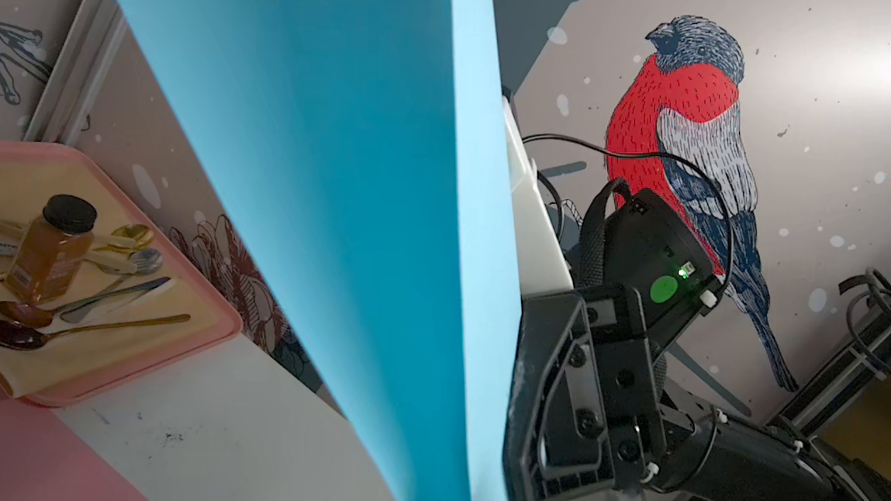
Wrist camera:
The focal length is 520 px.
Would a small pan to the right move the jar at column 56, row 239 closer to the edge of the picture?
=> yes
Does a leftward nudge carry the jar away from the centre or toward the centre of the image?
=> away from the centre
